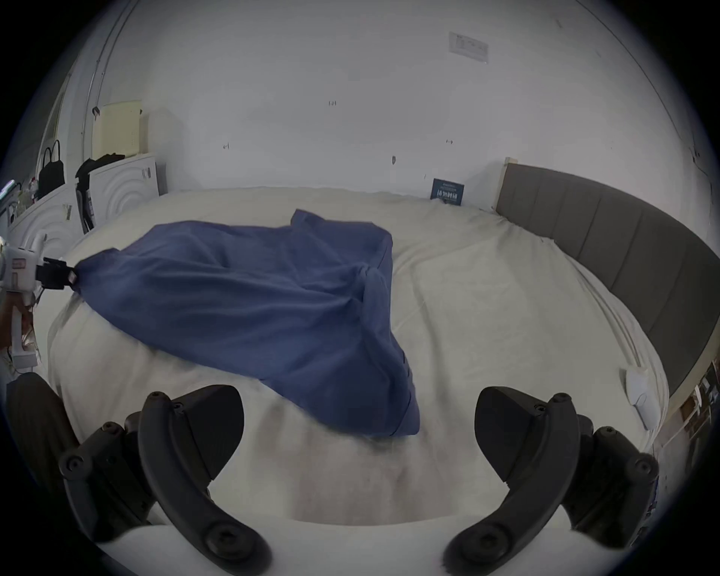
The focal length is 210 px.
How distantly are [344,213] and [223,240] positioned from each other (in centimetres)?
31.8

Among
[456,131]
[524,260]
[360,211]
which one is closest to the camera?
[524,260]

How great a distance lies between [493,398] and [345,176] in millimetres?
1161

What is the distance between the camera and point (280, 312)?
0.20 meters

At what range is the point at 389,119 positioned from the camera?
0.84 metres

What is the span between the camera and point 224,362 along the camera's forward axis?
6.45 inches

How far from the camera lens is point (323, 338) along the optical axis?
0.20 m

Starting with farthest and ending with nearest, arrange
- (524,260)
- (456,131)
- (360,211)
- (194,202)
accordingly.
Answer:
(456,131), (194,202), (360,211), (524,260)

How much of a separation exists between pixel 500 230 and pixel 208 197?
1.17 m

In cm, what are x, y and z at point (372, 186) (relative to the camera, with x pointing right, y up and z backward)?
(6.6, 54.4, -105.0)

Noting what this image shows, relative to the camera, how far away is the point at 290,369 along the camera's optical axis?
0.17 meters

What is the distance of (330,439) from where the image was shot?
13.2 centimetres

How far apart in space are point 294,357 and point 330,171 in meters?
1.08

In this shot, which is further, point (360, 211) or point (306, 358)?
point (360, 211)

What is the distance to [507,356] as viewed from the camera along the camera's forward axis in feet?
0.67

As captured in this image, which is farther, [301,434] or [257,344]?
[257,344]

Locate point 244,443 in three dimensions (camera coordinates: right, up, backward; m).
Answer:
(-0.084, -0.113, -0.113)

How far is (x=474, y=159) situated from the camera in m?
0.91

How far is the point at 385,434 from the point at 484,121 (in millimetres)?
1348

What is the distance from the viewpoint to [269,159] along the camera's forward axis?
98.4cm

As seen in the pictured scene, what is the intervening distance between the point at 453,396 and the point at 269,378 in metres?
0.17

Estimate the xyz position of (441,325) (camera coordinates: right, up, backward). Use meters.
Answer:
(0.098, -0.045, -0.242)
